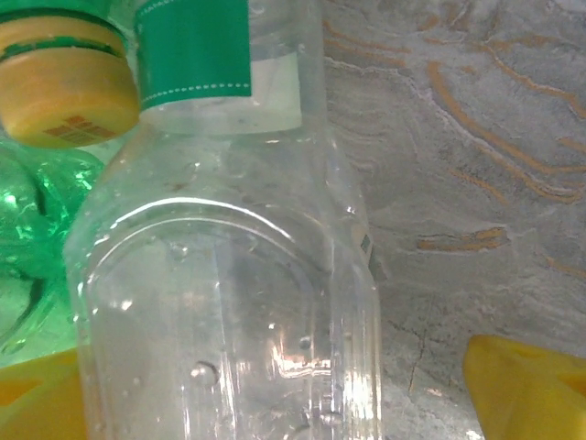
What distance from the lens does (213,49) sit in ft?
0.21

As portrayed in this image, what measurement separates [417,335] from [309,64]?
84 millimetres

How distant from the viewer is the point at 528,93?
9.3cm

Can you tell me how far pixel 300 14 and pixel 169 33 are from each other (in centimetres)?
4.9

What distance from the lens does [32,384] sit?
0.230 feet

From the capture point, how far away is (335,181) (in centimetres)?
10.2

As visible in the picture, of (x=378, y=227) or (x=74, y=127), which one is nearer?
(x=74, y=127)

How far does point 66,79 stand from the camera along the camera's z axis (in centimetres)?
7.5

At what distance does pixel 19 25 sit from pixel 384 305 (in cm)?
11.0

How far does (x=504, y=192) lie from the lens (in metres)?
0.10

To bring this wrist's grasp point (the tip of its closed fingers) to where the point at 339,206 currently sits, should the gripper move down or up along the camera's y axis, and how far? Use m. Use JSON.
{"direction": "up", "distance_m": 0.039}

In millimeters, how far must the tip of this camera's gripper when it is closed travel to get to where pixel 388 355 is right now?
31

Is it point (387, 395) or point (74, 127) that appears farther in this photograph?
point (387, 395)

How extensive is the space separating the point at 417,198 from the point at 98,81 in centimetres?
8.5

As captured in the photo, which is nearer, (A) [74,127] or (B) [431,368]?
(A) [74,127]

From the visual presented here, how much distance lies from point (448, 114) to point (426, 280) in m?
0.05

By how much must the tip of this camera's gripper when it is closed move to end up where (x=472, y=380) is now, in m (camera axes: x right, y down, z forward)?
(0.044, 0.006, -0.003)

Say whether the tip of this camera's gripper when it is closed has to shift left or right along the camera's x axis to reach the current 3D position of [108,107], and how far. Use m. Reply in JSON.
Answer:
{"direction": "left", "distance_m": 0.043}

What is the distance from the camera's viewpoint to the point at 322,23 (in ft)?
0.33

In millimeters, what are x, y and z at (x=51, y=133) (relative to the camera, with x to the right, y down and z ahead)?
(-55, -20, 80)

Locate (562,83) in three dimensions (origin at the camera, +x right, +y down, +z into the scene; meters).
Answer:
(0.069, -0.035, 0.091)

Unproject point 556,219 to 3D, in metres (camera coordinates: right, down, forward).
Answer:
(0.070, 0.000, 0.094)

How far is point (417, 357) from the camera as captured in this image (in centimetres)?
10.5

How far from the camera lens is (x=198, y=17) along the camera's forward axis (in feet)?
0.21

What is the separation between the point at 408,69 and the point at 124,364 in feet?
0.33
